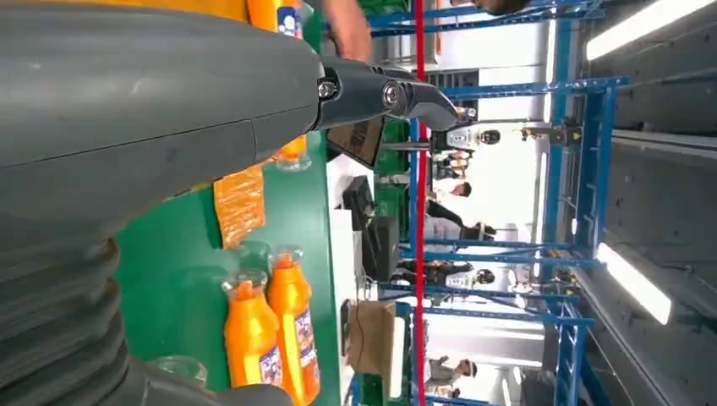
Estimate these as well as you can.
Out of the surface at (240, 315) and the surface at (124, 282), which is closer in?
The surface at (124, 282)
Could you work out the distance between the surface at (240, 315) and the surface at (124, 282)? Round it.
17 centimetres
